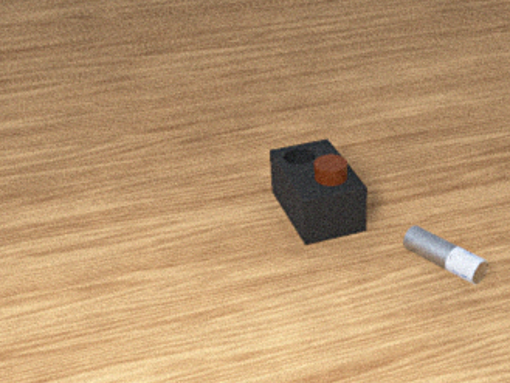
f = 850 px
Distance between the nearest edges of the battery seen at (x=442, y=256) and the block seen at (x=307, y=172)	4.1 centimetres
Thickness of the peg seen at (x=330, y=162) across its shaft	2.8 centimetres
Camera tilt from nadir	59°
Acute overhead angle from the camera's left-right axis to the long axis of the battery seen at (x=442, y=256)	49°
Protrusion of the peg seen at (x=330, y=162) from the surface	1.4 centimetres
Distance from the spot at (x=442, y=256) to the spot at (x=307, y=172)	13.8 centimetres
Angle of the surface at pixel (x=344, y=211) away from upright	0°
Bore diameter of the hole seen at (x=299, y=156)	2.8 centimetres
